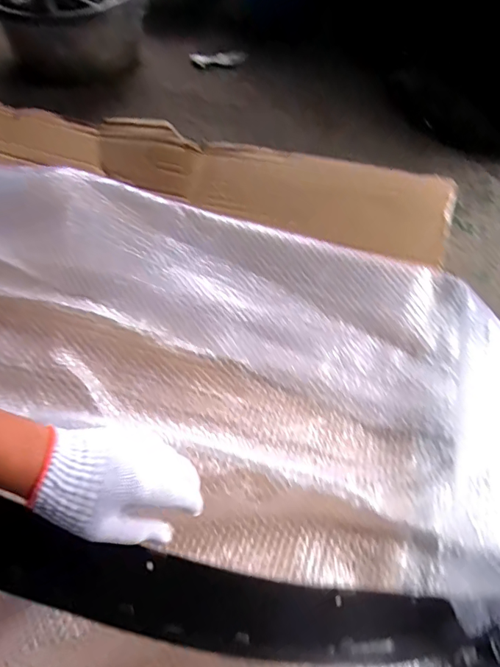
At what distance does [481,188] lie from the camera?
0.87 metres

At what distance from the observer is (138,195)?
29.73 inches

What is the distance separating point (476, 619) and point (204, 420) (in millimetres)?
397

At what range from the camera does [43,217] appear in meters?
0.75

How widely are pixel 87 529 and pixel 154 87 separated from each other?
3.252 ft

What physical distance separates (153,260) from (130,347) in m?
0.16

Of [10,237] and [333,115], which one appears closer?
[10,237]

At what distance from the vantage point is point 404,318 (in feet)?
2.27

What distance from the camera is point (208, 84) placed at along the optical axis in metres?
0.99

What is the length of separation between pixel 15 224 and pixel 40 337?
0.767 ft

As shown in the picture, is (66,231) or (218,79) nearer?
(66,231)

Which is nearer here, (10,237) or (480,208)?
(10,237)

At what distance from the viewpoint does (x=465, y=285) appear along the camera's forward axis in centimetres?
67.1

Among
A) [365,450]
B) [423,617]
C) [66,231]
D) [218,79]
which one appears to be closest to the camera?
[423,617]

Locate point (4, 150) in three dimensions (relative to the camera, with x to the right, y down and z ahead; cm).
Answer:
(-51.4, -38.2, 90.7)

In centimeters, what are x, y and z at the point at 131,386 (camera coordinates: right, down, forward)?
(-17.8, 7.9, 65.2)

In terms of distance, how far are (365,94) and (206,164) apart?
1.570ft

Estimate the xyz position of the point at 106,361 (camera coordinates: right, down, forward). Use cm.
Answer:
(-22.0, 4.2, 66.3)

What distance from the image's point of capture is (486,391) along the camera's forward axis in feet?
1.94

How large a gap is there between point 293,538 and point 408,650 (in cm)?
17.2

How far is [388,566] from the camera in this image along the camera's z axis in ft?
1.77

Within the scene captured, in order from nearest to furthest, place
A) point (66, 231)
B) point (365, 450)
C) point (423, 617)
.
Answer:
point (423, 617) → point (365, 450) → point (66, 231)

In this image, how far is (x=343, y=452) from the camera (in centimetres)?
60.5
